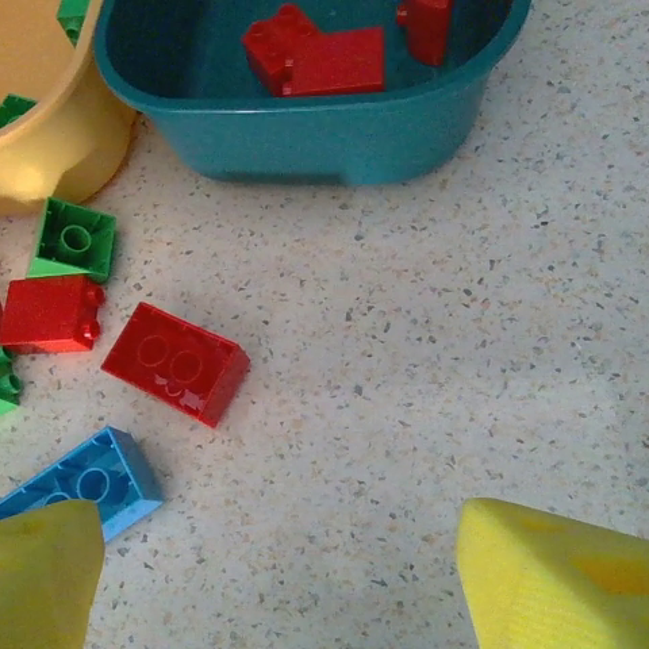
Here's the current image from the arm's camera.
If the red lego at (181, 364) and the green lego at (76, 235) exchange spots in this image, where does the green lego at (76, 235) sit relative to the red lego at (181, 364), left or right?
right

Which of the green lego at (76, 235) or the blue lego at (107, 472) sits with a smaller gap to the image's upper border?
the green lego

After turning the image a quarter turn clockwise, would the red lego at (181, 364) sit above or below the green lego at (76, 235)?
below

Hit the blue lego at (107, 472) sideways toward the nearest side edge of the frame. Which way is that, left or right?
left

Sorting by position in the frame with the highest in the image listed first, which of the green lego at (76, 235) or the red lego at (181, 364) comes first?
the green lego

